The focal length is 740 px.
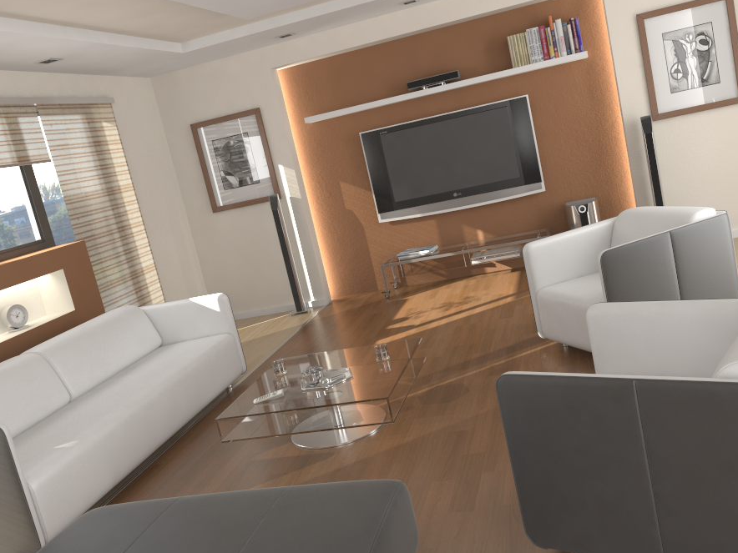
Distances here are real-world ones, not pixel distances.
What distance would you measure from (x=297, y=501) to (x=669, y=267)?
246cm

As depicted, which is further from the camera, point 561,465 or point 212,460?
point 212,460

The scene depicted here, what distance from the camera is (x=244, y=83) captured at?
698 cm

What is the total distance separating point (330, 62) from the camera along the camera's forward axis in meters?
6.99

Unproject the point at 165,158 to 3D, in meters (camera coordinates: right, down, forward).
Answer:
(-1.98, -1.16, 7.23)

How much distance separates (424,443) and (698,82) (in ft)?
13.8

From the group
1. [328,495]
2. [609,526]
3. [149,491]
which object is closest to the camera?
[609,526]

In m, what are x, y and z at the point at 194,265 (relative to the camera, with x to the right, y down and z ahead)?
(-1.75, -0.11, 7.42)

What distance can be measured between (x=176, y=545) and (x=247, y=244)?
5.13 metres

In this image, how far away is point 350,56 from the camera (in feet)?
22.7

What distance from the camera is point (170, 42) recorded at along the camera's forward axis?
6041mm

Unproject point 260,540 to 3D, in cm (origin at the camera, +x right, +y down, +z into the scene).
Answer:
(-34, 81, 231)

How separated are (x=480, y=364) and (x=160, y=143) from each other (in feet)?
13.8

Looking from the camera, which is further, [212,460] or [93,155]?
[93,155]

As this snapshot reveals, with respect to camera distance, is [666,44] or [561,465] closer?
[561,465]

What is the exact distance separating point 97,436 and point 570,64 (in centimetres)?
497

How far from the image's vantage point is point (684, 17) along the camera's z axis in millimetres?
5947

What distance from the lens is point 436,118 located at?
267 inches

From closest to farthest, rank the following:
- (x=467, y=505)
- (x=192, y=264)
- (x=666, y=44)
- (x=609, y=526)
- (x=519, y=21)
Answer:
1. (x=609, y=526)
2. (x=467, y=505)
3. (x=666, y=44)
4. (x=519, y=21)
5. (x=192, y=264)

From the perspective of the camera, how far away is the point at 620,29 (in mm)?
6088

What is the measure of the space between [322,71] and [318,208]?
133 centimetres

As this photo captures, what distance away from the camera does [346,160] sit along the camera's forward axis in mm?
7171

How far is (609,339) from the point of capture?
285 cm
